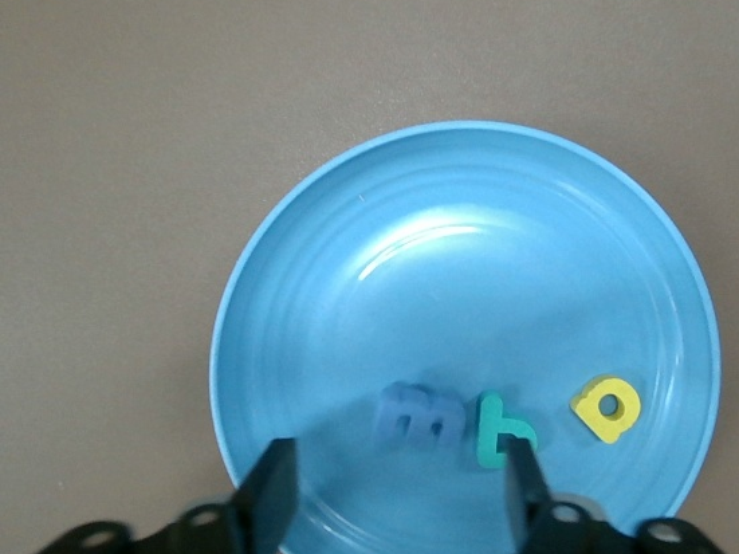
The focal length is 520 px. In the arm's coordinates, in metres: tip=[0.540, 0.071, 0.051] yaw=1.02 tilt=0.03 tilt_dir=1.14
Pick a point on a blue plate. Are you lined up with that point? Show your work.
Blue plate: at (460, 259)
Going straight down, the gripper lands at: (405, 403)
Error right in the picture ≈ 0.024 m
Error up in the picture ≈ 0.060 m
Picture right, in the arm's axes = (cos(yaw), sin(yaw)) = (cos(1.02), sin(1.02)) = (0.523, 0.852)
Picture up, in the arm's axes = (-sin(yaw), cos(yaw)) = (-0.852, 0.523)
Move = error right × picture right + error up × picture up = 0.024 × (0.523, 0.852) + 0.060 × (-0.852, 0.523) = (-0.039, 0.052) m
Target = tip + move = (0.540, 0.071) + (-0.039, 0.052) = (0.501, 0.123) m
Length of the move = √((-0.039)² + 0.052²) = 0.065 m
Lined up (within 0.02 m)? 0.065 ≥ 0.02, so no
